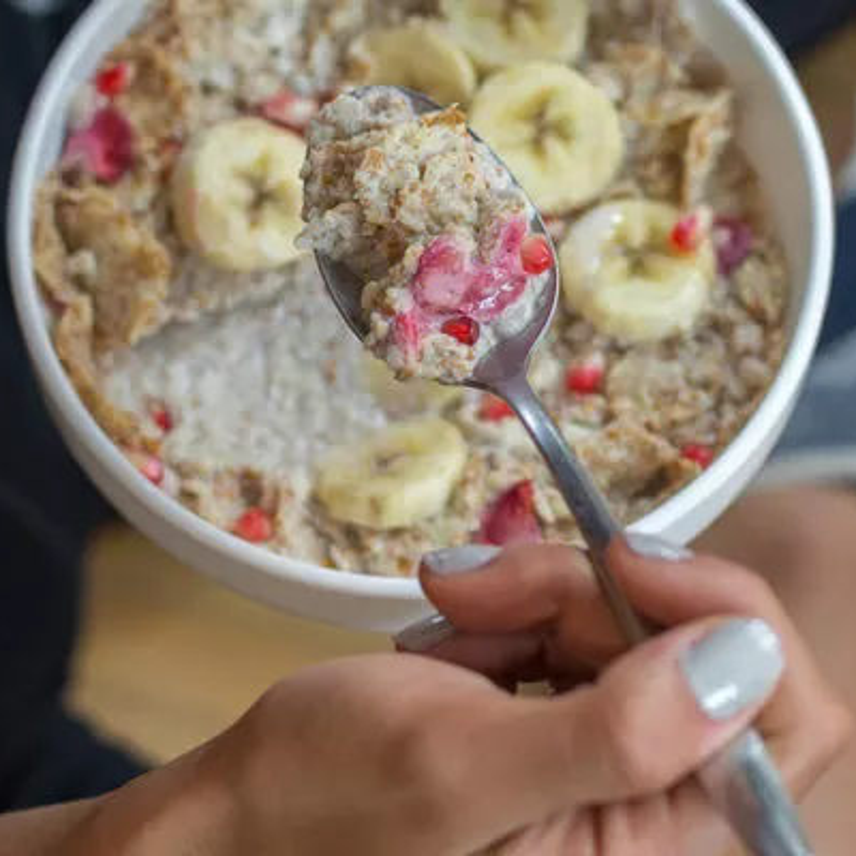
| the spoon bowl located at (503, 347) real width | 0.04 metres |
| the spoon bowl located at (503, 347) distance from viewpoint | 0.46 metres |
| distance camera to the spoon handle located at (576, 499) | 0.44 metres |
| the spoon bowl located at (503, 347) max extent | 0.06 metres |
